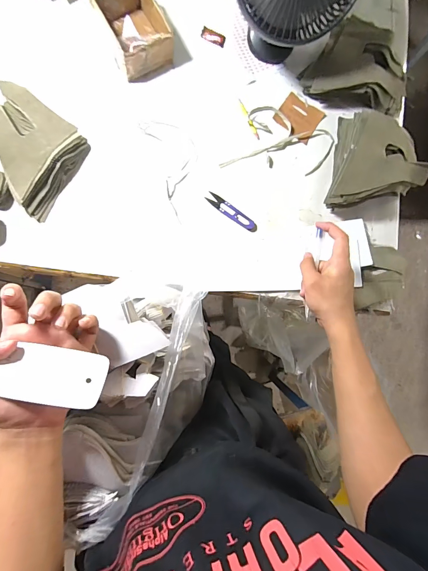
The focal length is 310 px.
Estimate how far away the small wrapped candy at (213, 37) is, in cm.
60.3
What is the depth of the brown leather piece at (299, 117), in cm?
60.4
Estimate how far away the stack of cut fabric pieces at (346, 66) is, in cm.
58.9
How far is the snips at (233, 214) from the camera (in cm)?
56.6
